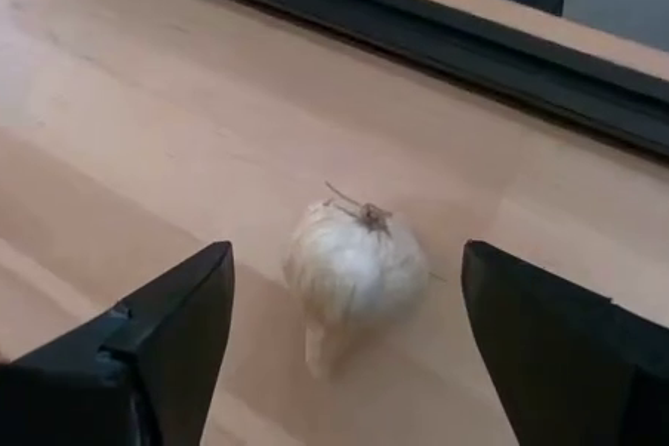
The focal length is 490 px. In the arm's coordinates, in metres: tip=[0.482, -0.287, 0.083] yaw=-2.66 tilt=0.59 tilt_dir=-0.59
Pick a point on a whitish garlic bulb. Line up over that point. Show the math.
Whitish garlic bulb: at (354, 276)
Going straight down, the gripper lands at: (380, 263)
Gap right in the image ≈ -0.008 m
Gap up in the image ≈ -0.004 m
Image right, in the arm's axes = (cos(yaw), sin(yaw)) = (cos(-2.66), sin(-2.66)) = (-0.886, -0.463)
Image up, in the arm's axes = (-sin(yaw), cos(yaw)) = (0.463, -0.886)
Move = gap right × image right + gap up × image up = -0.008 × (-0.886, -0.463) + (-0.004) × (0.463, -0.886) = (0.005, 0.007) m
Target = tip + move = (0.482, -0.287) + (0.005, 0.007) = (0.487, -0.280) m
Length of the move = √(0.005² + 0.007²) = 0.009 m
Lined up already (within 0.02 m)? 0.009 < 0.02, so yes
